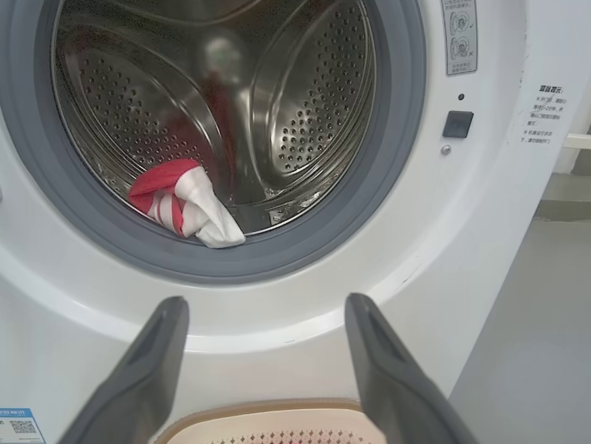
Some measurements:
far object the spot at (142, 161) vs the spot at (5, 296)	spot at (142, 161)
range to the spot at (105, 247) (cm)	36.7
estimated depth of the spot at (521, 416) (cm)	66.1
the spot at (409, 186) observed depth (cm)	38.7
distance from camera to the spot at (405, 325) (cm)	44.2
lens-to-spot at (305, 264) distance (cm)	41.0
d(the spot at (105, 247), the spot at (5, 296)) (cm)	10.7
